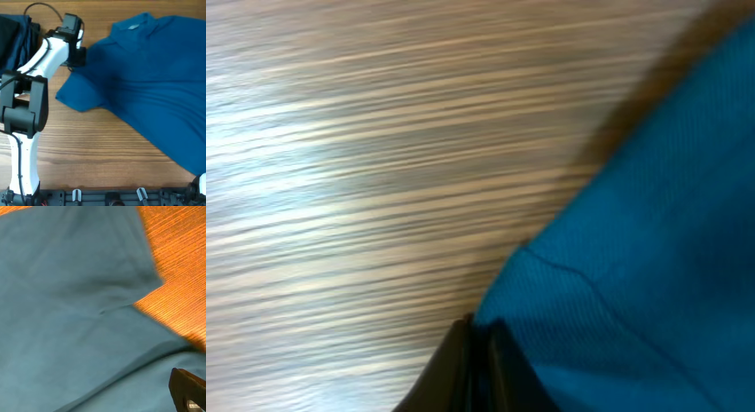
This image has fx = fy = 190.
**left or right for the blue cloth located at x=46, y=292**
left

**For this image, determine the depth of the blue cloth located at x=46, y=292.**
0.247 m

